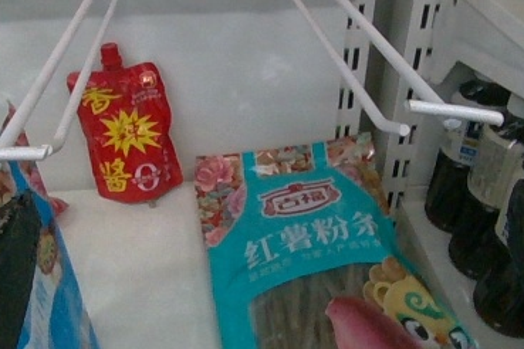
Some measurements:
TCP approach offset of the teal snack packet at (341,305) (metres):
0.22
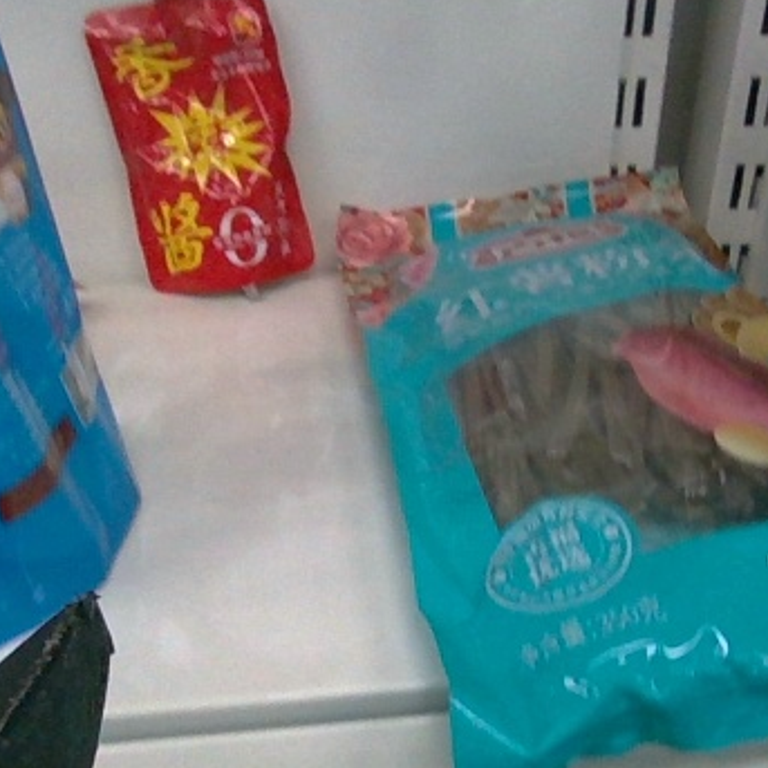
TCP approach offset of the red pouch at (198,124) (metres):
0.42
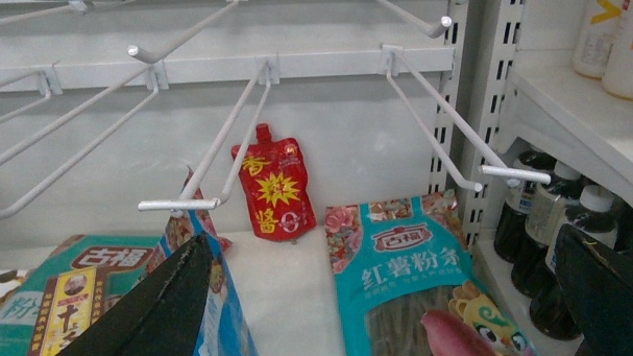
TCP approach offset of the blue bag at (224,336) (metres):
0.16
